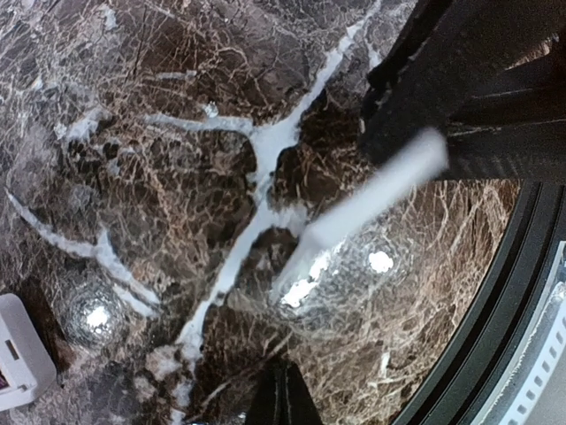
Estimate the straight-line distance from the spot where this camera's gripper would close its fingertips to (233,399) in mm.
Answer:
21

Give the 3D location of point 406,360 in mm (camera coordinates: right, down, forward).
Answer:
(54, 61, 107)

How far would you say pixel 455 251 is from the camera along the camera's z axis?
4.45 inches

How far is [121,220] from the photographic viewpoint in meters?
0.089

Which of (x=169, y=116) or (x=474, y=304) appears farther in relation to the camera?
(x=474, y=304)

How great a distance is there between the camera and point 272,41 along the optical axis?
0.332ft

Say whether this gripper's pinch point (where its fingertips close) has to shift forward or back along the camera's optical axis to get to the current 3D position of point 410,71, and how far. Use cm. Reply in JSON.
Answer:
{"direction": "back", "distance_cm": 4.6}

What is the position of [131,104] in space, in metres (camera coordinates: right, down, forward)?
(-0.049, -0.037, 0.091)

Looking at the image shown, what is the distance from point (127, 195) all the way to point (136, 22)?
0.067 m

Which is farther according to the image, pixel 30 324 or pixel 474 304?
pixel 474 304

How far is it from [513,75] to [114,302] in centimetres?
13.5

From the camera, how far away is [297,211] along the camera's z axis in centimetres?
10.0

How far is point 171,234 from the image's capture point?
0.303ft

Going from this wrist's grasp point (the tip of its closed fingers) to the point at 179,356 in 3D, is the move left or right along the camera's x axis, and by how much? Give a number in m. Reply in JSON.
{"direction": "left", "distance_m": 0.035}

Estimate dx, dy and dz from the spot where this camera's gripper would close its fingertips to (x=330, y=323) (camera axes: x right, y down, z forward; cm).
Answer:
(1.7, -1.5, 0.9)

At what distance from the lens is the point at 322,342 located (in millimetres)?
100

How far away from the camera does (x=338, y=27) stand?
0.107m

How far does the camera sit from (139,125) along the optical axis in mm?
91

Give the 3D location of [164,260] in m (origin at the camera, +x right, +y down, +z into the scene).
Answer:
(-0.035, 0.015, 0.092)

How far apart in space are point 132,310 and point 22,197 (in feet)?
0.188

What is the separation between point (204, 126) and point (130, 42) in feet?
0.150

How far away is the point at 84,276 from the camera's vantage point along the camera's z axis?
0.281 feet

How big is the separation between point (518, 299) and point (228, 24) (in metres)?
0.190

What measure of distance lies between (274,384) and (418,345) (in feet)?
0.222
